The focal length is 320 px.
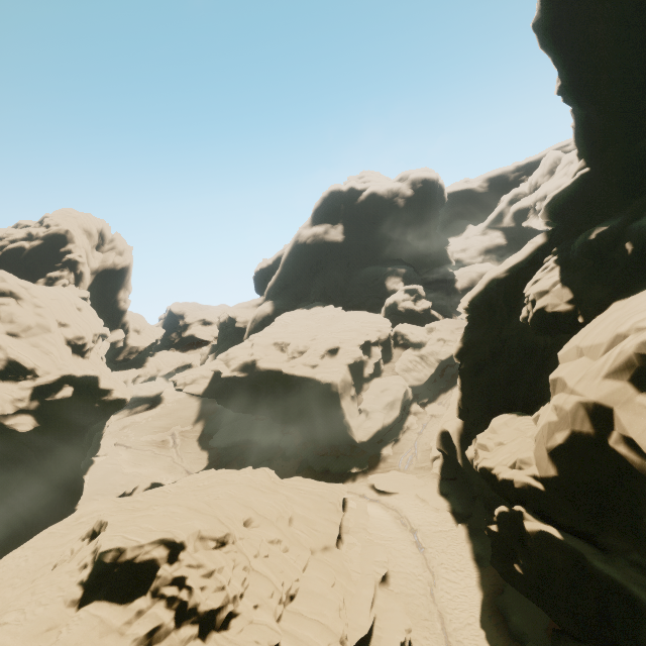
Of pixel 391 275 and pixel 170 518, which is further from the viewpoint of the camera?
pixel 391 275

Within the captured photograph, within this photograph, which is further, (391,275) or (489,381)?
(391,275)

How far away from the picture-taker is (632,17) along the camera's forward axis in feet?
50.1

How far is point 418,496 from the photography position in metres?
31.5

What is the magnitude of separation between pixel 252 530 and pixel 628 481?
19281mm

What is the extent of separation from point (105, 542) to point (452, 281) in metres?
74.0

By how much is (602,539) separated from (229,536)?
1697 cm

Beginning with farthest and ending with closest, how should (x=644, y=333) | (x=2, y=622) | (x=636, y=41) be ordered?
(x=636, y=41), (x=2, y=622), (x=644, y=333)

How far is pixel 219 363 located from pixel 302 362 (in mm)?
14023

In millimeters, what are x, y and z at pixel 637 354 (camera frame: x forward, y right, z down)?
(11391, 11088, 1121)

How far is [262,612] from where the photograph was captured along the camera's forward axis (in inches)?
629

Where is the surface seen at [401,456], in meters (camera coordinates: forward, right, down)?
(37.44, 9.07, 15.50)

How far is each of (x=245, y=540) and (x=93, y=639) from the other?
26.0 ft

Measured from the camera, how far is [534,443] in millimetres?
15859

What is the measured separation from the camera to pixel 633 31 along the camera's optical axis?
1541 cm

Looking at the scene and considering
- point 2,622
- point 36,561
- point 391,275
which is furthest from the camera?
point 391,275

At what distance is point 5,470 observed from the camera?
35844 millimetres

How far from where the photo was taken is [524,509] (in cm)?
1443

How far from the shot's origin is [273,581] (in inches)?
693

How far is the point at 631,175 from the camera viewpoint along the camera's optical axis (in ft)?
55.3

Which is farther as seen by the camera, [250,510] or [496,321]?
[496,321]

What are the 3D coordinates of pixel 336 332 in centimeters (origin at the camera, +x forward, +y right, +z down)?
(5181, 219, 154)

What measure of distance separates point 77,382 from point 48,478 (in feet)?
38.1
